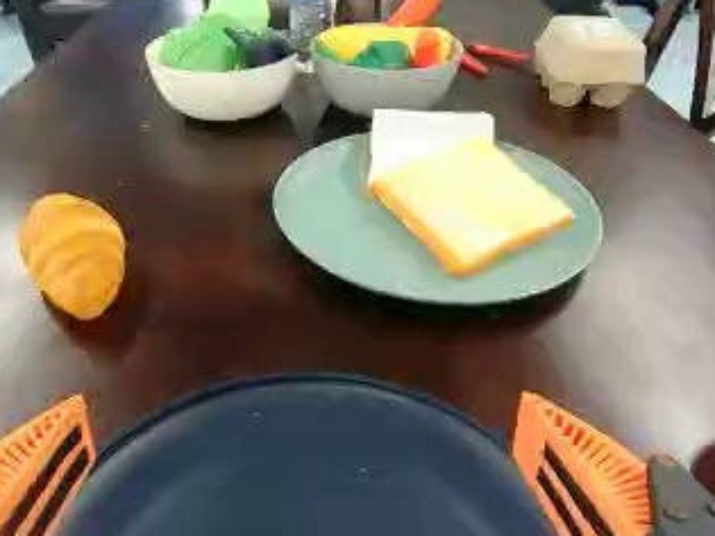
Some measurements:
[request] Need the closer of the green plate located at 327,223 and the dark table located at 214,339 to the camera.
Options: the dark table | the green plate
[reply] the dark table
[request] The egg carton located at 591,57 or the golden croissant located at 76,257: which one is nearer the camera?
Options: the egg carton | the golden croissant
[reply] the golden croissant
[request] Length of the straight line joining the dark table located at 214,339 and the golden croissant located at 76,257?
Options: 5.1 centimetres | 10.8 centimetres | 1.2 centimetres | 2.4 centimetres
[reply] 10.8 centimetres
